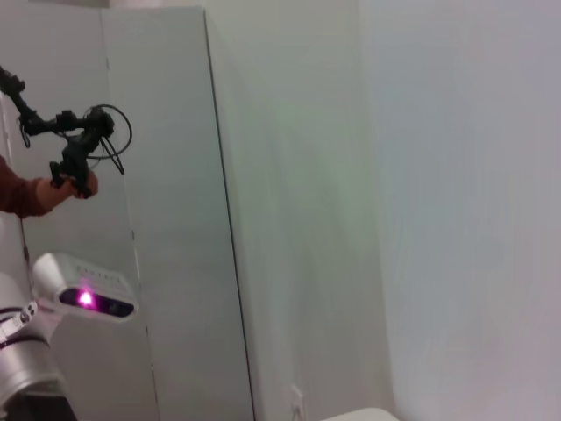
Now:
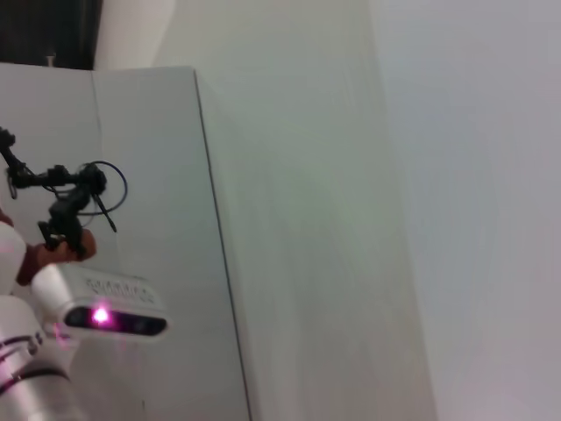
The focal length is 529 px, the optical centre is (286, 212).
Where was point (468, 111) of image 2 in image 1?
[437, 130]
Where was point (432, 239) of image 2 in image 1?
[399, 237]
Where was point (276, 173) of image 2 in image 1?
[277, 130]
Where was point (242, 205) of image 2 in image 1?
[244, 155]
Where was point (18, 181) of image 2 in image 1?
[30, 129]
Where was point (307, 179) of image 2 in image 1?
[305, 141]
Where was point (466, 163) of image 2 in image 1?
[432, 176]
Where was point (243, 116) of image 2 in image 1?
[248, 67]
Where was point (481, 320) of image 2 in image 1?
[433, 316]
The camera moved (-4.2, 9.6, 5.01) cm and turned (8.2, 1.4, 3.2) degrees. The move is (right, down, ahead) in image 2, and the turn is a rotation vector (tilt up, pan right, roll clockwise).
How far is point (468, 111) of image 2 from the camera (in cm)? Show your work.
Match in image 1: (437, 130)
Lens distortion: small
With the camera's turn undone = (437, 130) rotated by (-8.2, -1.4, -3.2) degrees = (419, 199)
Parallax in y = 199 - 111 = 88 px
Pixels from centre = 199 - 212 = -13 px
Depth = (focal length * move down - pixels from centre * move ahead) / parallax = (529 * 9.6 - (-13) * 5.01) / 88 = (5078.4 - (-65.13)) / 88 = 5143.53 / 88 = 58.4 cm
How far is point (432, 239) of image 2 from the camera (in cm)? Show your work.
Match in image 1: (399, 237)
Lens distortion: small
With the camera's turn undone = (399, 237) rotated by (-8.2, -1.4, -3.2) degrees = (391, 307)
Parallax in y = 307 - 239 = 68 px
Pixels from centre = 307 - 212 = 95 px
Depth = (focal length * move down - pixels from centre * move ahead) / parallax = (529 * 9.6 - 95 * 5.01) / 68 = (5078.4 - 475.95) / 68 = 4602.45 / 68 = 67.7 cm
